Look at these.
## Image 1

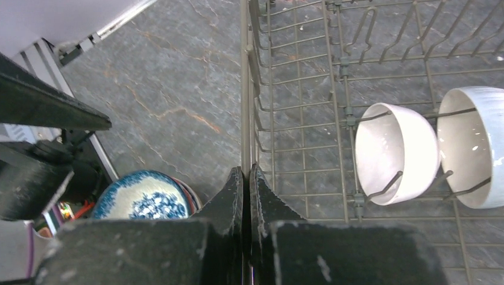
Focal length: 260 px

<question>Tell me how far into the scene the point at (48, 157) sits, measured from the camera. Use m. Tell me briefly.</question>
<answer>About 0.286 m.</answer>
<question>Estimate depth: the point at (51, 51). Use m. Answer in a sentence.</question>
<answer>That's 0.492 m.</answer>
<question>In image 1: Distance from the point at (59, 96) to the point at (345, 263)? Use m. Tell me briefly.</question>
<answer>Looks like 0.169 m.</answer>
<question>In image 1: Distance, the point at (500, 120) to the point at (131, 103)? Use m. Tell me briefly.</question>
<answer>Approximately 0.463 m.</answer>
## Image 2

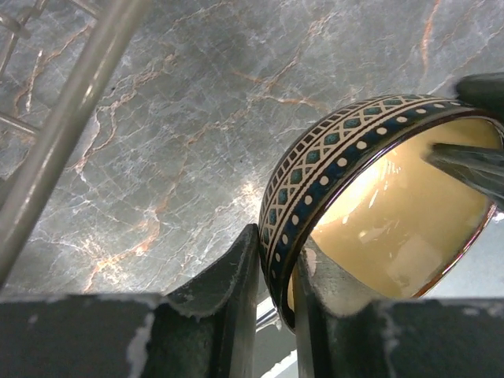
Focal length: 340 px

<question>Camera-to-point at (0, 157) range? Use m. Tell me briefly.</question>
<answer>Maybe 0.194 m.</answer>
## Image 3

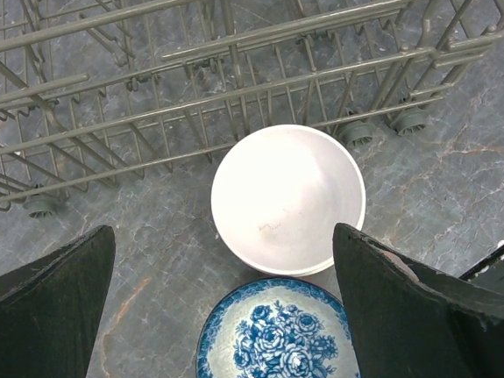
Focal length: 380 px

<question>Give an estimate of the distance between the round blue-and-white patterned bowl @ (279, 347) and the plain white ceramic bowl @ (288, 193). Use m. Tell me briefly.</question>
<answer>Roughly 0.125 m in a straight line.</answer>
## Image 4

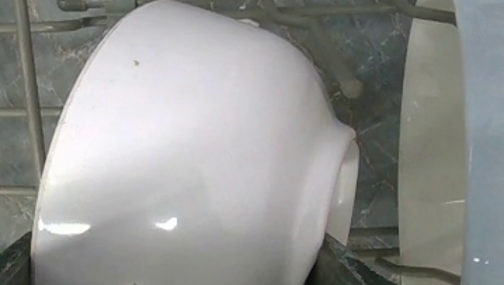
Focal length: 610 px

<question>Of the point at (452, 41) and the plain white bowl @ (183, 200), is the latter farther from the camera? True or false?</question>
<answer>false</answer>
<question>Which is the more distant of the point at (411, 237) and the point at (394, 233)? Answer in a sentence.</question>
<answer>The point at (394, 233) is more distant.</answer>
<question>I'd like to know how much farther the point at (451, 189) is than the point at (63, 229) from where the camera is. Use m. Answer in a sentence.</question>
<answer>It's 0.100 m farther away.</answer>
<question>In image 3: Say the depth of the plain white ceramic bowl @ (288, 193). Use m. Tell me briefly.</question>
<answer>About 0.319 m.</answer>
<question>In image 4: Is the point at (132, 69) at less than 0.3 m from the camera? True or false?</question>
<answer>true</answer>
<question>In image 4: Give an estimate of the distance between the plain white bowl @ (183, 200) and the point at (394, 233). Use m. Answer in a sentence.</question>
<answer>I get 0.187 m.</answer>
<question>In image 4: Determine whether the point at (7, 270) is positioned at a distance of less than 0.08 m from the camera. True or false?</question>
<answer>false</answer>
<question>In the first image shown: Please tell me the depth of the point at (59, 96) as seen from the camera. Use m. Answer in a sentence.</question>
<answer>I'd say 0.144 m.</answer>
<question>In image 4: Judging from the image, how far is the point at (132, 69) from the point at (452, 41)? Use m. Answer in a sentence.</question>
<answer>It's about 0.114 m.</answer>
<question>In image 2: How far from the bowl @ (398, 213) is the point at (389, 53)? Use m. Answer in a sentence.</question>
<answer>The distance is about 0.167 m.</answer>
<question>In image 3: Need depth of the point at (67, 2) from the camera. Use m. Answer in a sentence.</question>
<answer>It's 0.471 m away.</answer>
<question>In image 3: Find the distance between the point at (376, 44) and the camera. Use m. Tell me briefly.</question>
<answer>Approximately 0.422 m.</answer>
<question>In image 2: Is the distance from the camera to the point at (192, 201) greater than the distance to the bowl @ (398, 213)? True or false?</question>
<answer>true</answer>
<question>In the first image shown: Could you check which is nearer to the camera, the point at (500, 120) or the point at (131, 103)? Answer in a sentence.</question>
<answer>It looks like the point at (500, 120) is nearer.</answer>
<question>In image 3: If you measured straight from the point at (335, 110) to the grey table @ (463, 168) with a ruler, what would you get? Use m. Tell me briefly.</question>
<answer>About 0.135 m apart.</answer>
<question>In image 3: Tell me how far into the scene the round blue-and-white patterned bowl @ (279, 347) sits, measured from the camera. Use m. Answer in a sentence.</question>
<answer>It's roughly 0.306 m from the lens.</answer>
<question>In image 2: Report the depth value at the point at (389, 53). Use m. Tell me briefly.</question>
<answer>Depth: 0.269 m.</answer>
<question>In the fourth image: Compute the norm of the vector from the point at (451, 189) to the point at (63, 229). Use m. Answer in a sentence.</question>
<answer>I get 0.145 m.</answer>
